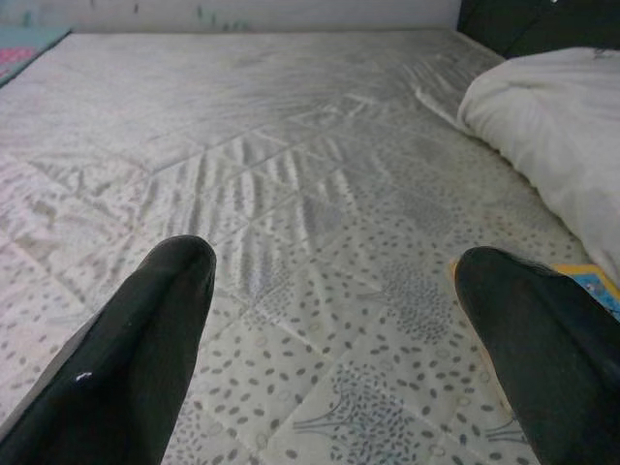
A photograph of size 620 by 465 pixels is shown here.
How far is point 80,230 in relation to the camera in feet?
1.59

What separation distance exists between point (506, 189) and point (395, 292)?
30.4 centimetres

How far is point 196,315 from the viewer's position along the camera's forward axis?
0.297 ft

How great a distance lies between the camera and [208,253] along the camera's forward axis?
0.10m

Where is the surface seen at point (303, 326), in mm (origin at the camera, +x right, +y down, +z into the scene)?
(-9, 92, 378)

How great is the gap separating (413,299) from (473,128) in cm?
42.0

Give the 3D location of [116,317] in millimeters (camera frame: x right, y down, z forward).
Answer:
(-33, 15, 66)

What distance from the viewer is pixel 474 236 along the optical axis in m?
0.50

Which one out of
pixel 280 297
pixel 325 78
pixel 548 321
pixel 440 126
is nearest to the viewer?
pixel 548 321

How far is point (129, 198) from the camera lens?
1.771 feet

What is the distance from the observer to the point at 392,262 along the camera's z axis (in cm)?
45.2

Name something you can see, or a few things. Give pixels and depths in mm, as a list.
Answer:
- book [592, 282]: 441 mm

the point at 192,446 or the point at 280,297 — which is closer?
the point at 192,446

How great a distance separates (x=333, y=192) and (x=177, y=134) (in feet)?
1.06

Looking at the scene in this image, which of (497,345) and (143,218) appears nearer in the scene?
(497,345)

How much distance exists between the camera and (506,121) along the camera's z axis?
0.60 meters

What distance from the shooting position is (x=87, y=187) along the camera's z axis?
1.839ft

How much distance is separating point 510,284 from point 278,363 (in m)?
0.29
